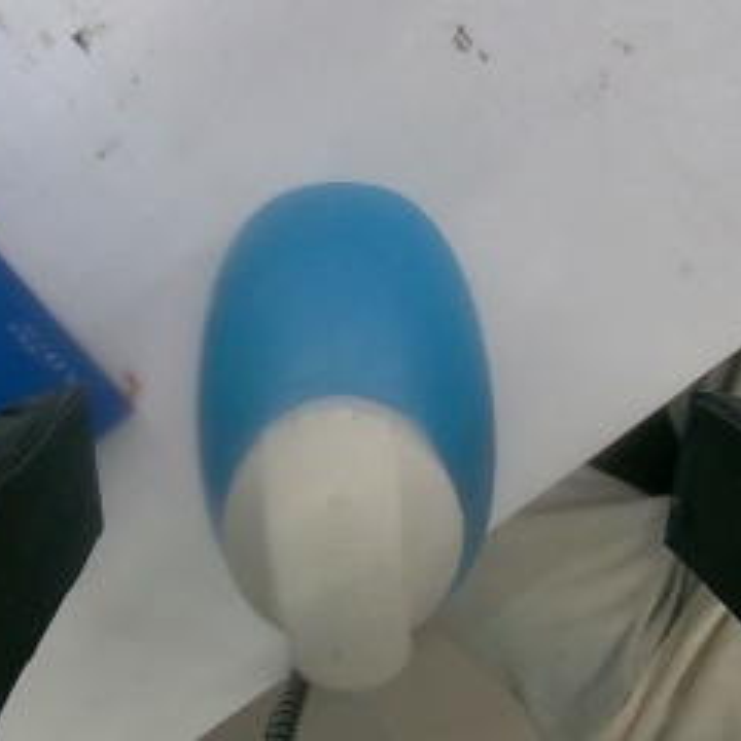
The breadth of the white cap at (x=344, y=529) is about 3 cm.
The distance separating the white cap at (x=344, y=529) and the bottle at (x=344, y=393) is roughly 2 cm.
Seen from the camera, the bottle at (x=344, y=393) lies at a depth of 9 cm.
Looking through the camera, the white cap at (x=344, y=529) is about 8 cm away.
